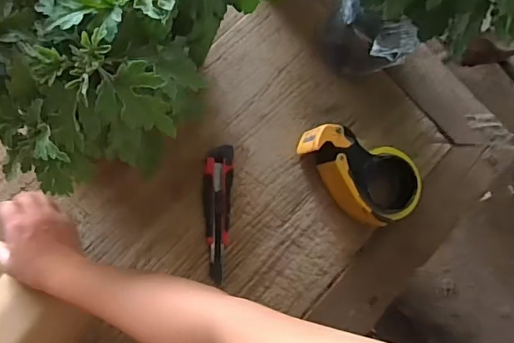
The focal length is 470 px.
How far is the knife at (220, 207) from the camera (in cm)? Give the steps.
Edge pixels: (221, 145), (212, 283)
Physical size parallel to the image plane ≈ 19.5 cm
Size in the image = √((221 − 212)² + (283 − 145)²) = 138 px
Depth = focal length × physical size ÷ size in the image = 470 × 19.5 ÷ 138 = 66.4 cm
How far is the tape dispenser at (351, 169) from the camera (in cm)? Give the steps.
Edge pixels: (295, 150), (418, 203)
Physical size parallel to the image plane ≈ 19.3 cm
Size in the image = √((418 − 295)² + (203 − 150)²) = 134 px
Depth = focal length × physical size ÷ size in the image = 470 × 19.3 ÷ 134 = 67.7 cm
